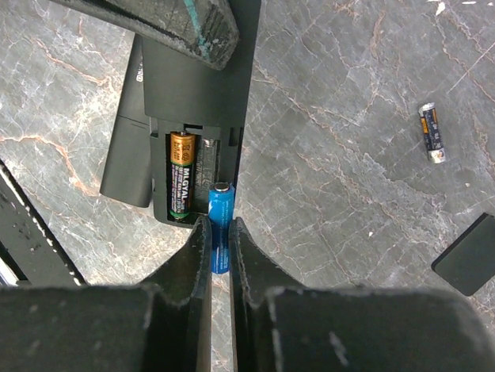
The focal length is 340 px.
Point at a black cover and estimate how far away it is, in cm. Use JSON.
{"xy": [478, 254], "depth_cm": 24.9}
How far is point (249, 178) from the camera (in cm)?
25.8
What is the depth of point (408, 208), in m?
0.252
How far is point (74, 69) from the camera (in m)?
0.252
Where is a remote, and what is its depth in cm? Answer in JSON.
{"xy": [196, 89], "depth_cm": 11.8}
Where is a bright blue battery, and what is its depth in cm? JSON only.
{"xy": [220, 212], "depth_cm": 13.1}
